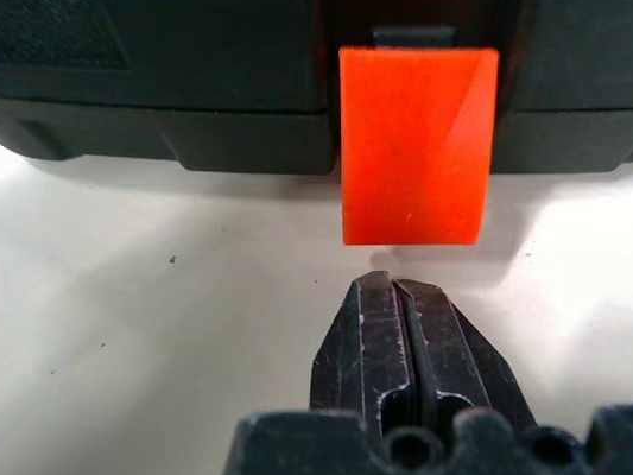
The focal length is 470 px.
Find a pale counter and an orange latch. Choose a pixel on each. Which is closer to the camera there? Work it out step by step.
Pale counter: at (128, 352), depth ≈ 10.3 cm
Orange latch: at (418, 143), depth ≈ 8.0 cm
Depths: 8.0 < 10.3
Closer to the camera: orange latch
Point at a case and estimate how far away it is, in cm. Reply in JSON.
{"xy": [150, 113], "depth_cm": 9.7}
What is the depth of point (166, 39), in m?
0.083
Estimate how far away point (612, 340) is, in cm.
10.1
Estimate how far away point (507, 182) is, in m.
0.121
